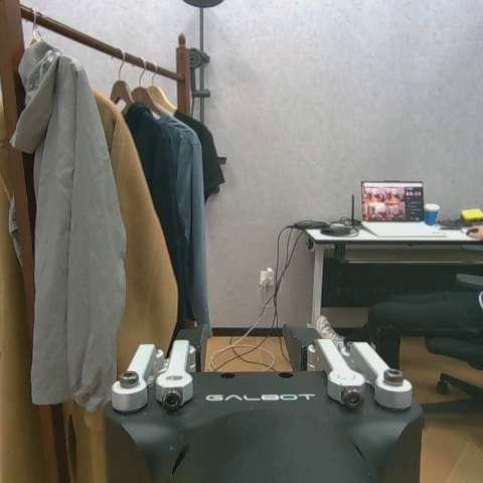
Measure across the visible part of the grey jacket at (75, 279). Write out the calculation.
Actual size ≈ 63.2 cm
Edges: (56, 50), (86, 408)
Size in pixels = √((86 − 56)² + (408 − 50)²) = 359 px
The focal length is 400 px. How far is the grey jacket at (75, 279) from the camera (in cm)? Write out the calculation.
Distance = focal length × actual size ÷ size in pixels = 400 × 63.2 ÷ 359 = 70.4 cm
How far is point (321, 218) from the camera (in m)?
2.383
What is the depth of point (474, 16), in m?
2.151
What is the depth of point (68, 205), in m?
0.676
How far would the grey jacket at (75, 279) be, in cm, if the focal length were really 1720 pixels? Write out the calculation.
Distance = focal length × actual size ÷ size in pixels = 1720 × 63.2 ÷ 359 = 302.8 cm
